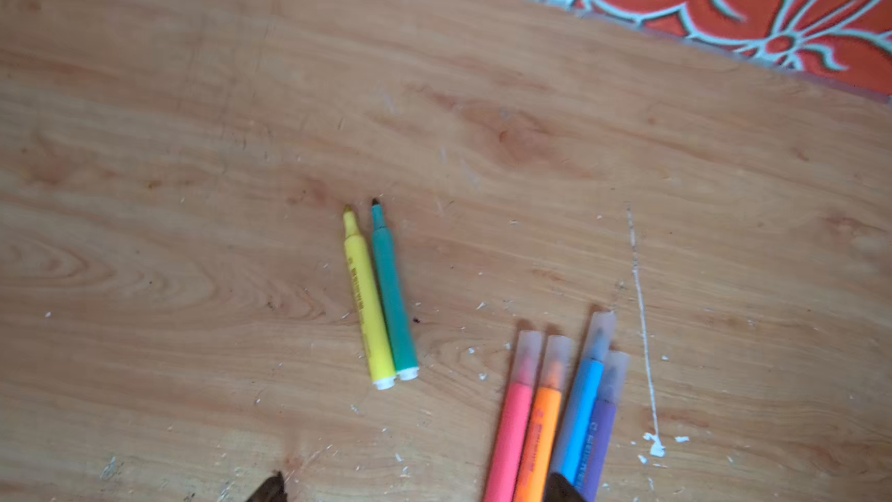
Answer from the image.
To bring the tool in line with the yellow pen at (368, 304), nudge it left.
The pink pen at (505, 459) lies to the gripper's right.
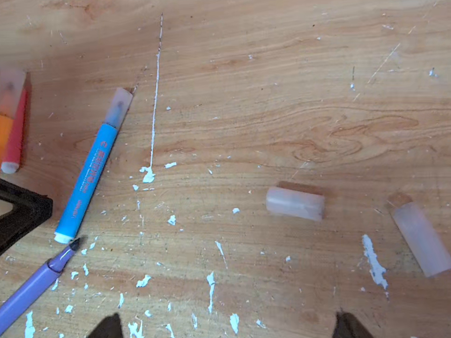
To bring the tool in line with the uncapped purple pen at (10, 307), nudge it left.
